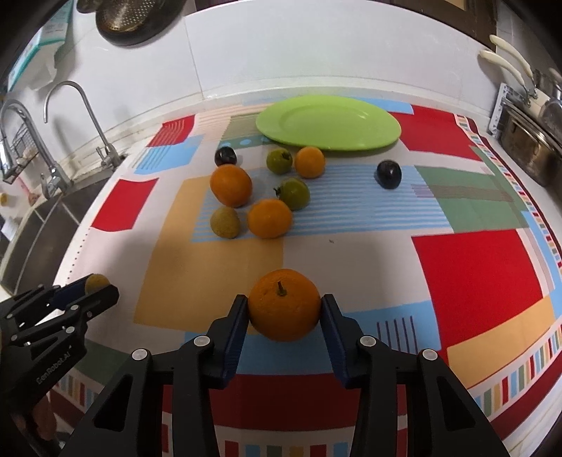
Q: To crop the orange at 285,305 out of the photo while keeping the yellow-green lemon, which edge should you trim from: top or bottom?
A: Bottom.
Q: A scan reads the image's pixels row by row starting from the bottom. Which does it reach first, the orange at 285,305 or the yellow-green lemon?
A: The orange.
Q: Rebuilding this photo as paper cutout layers, should the orange at 285,305 be placed behind the yellow-green lemon?
A: No.
